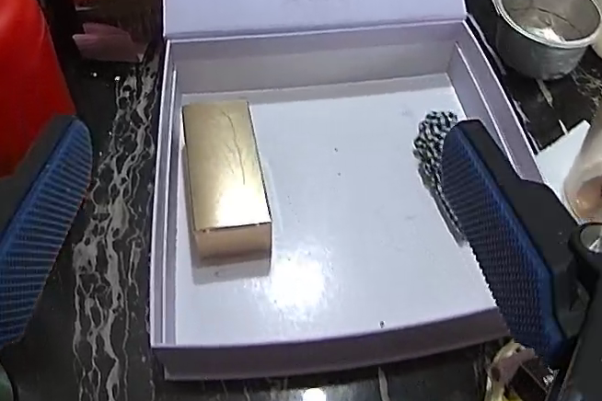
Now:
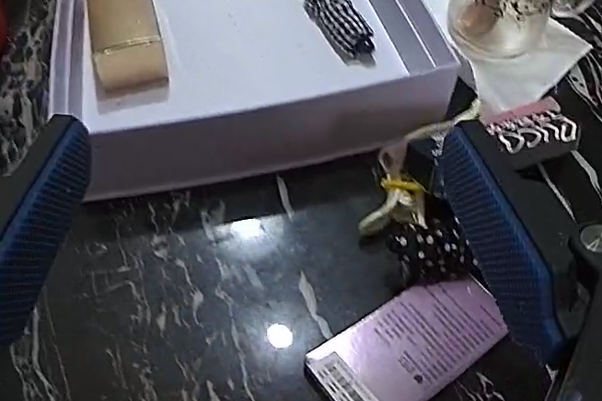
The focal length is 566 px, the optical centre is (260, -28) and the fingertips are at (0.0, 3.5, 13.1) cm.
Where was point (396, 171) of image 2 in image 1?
[501, 388]
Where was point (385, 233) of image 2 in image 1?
out of view
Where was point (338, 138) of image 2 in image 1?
[444, 331]
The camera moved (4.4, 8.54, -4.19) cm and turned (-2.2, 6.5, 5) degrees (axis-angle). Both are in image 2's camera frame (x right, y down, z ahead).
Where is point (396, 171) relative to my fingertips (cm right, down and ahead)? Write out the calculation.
In image 1: (501, 388)
Lens distortion: too large to triangulate
Depth by eye ~ 26.6 cm
Right of the camera ~ 6.8 cm
Down from the camera ~ 10.0 cm
From the fingertips = (right, down, depth) - fingertips = (6.8, 10.0, 26.6) - (0.0, 3.5, 13.1) = (6.8, 6.5, 13.5) cm
If I closed now, would that point be between the fingertips? no
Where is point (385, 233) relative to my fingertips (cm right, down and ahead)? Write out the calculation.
In image 1: out of view, so can't triangulate
Depth by eye ~ 27.1 cm
Right of the camera ~ 6.6 cm
Down from the camera ~ 13.8 cm
From the fingertips = (right, down, depth) - fingertips = (6.6, 13.8, 27.1) - (0.0, 3.5, 13.1) = (6.6, 10.3, 14.0) cm
If I closed now, would that point be between the fingertips? no
